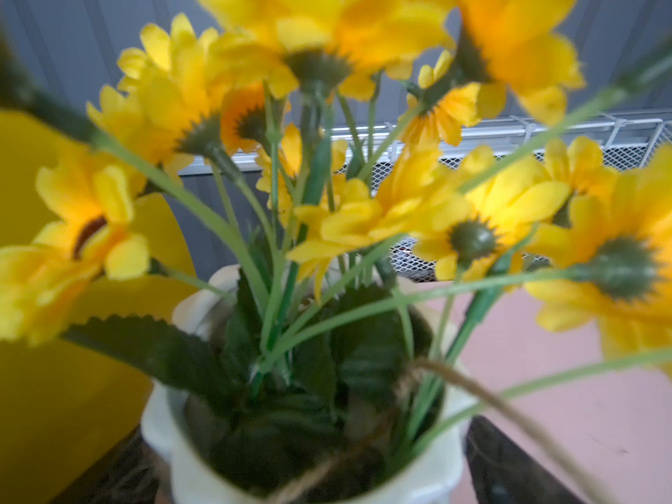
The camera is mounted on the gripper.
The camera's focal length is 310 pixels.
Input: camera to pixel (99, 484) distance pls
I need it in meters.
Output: Approximately 0.064 m.
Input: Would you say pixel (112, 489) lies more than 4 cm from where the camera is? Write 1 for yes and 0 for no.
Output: 1
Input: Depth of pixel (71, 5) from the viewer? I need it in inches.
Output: Approximately 9.6 in.
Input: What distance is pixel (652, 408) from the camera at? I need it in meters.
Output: Approximately 0.157 m.
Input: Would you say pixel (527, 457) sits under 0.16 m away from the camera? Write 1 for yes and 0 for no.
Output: 1
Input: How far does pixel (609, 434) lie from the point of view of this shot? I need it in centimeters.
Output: Approximately 14.7 cm.
